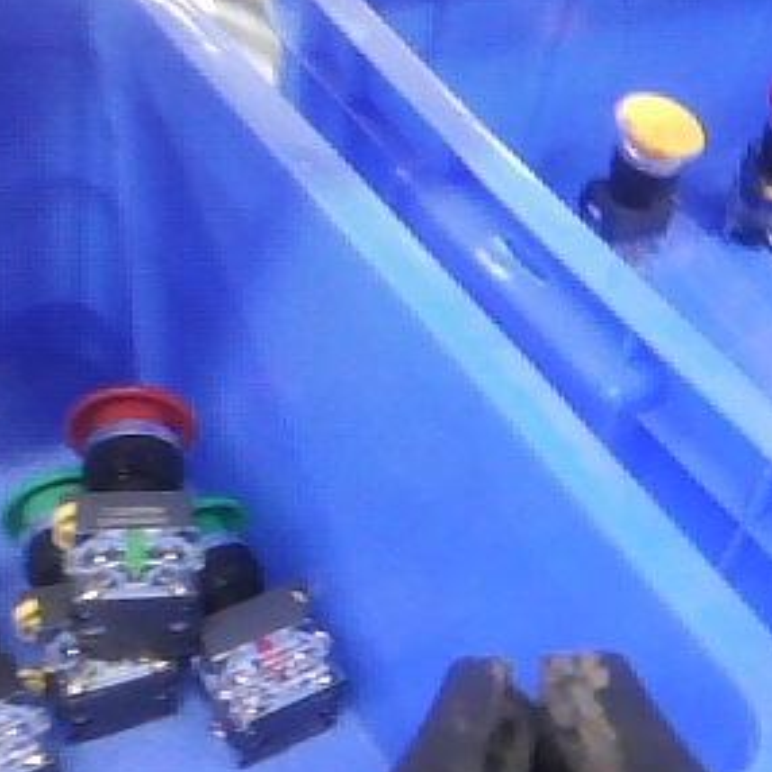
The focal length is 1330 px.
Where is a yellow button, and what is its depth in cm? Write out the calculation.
Position in the image: (665, 133)
Edge pixels: (619, 128), (703, 128)
Size in the image = 703 − 619 = 84 px
True size ≈ 3.7 cm
Distance from the camera = focal length × true size ÷ size in the image = 1330 × 3.7 ÷ 84 = 58.6 cm
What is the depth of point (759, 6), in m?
0.616
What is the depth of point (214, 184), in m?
0.375
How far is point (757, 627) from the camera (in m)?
0.270
